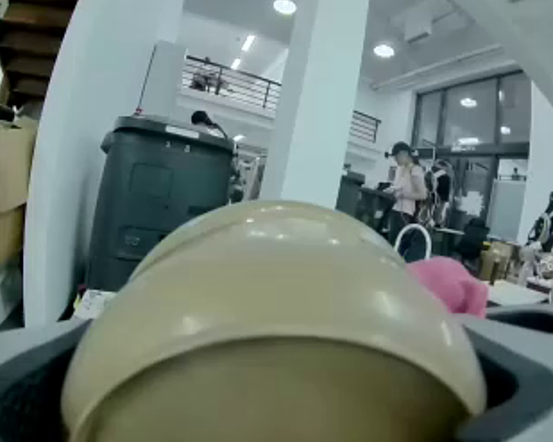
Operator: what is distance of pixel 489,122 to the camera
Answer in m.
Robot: The camera is 4.709 m from pixel 489,122.
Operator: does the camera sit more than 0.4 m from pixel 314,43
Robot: Yes.
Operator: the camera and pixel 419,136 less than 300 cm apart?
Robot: No.
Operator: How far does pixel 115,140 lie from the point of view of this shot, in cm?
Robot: About 95.4 cm.
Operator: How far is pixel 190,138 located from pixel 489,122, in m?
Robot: ~6.427 m
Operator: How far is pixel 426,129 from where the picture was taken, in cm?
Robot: 598.8 cm, roughly.
